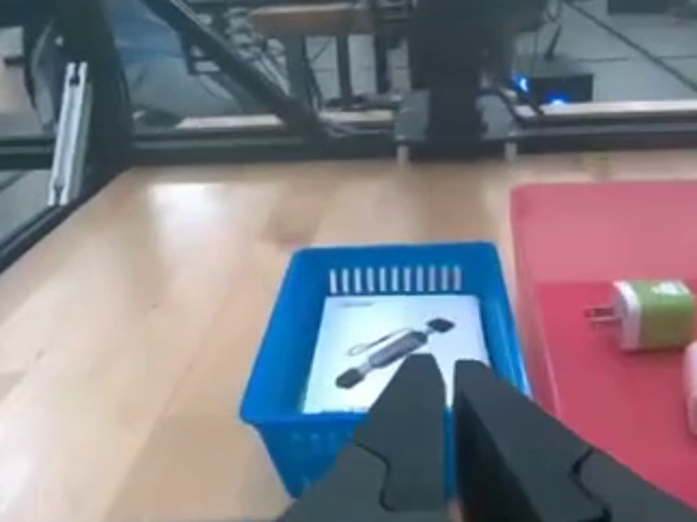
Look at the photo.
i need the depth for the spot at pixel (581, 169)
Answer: 65.0 cm
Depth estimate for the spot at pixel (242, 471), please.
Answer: 32.4 cm
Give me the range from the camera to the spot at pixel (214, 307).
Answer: 46.9 cm
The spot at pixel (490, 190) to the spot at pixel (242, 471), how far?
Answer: 38.1 cm
